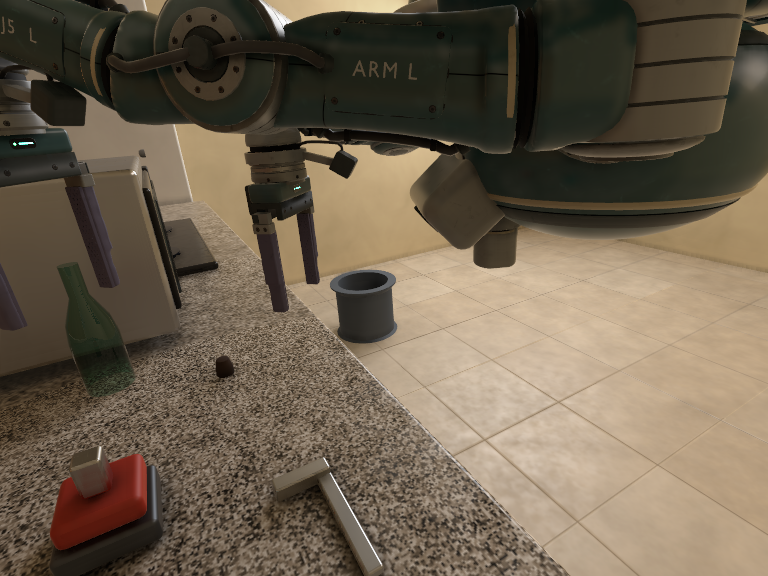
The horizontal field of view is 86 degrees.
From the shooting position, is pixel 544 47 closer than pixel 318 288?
Yes

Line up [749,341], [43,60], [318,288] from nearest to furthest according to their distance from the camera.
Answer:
[43,60] < [749,341] < [318,288]

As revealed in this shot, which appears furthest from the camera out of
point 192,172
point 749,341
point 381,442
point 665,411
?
point 192,172

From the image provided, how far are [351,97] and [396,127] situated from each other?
0.104 feet

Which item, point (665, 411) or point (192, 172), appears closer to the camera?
point (665, 411)

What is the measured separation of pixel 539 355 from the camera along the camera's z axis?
7.576ft

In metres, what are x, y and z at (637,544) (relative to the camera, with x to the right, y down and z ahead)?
(0.789, 0.799, 1.287)

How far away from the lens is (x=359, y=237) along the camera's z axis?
3.79 m

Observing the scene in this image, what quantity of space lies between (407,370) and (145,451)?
70.71 inches

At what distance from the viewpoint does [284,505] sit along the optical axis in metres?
0.45

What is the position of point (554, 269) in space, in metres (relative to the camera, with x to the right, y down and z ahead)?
(1.450, -0.157, 3.516)

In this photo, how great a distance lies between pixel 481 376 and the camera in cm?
216.3

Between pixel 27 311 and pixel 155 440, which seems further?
pixel 27 311

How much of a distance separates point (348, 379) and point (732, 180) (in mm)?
520

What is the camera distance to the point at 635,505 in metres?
1.41

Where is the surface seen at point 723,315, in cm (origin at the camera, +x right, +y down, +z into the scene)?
(212.3, 17.2, 258.5)

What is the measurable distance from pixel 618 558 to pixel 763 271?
3.06m

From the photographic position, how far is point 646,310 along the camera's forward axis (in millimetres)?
2717

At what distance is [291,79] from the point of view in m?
0.24

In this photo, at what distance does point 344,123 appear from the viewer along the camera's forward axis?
0.26 metres

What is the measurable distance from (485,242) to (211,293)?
797mm

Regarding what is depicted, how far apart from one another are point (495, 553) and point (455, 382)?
178.6 centimetres

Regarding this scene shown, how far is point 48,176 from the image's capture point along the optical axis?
1.120 ft
